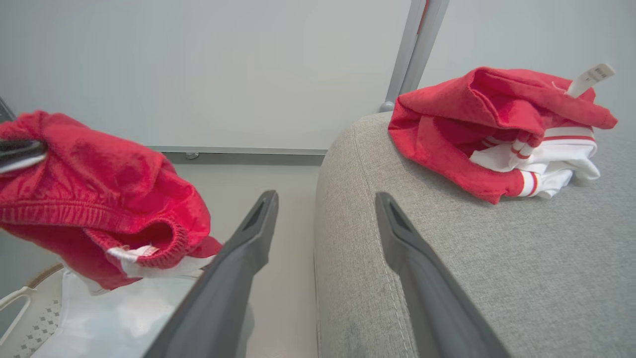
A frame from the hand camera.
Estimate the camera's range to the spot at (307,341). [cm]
Looks like 43.3 cm.
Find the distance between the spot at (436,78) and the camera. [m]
I'd say 0.609 m.
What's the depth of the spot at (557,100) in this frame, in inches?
Around 7.3 in.
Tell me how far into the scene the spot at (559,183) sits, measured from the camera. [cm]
21.2 cm.
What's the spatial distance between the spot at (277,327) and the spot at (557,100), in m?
0.505 m
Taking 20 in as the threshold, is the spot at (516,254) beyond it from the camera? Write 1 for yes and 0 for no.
0
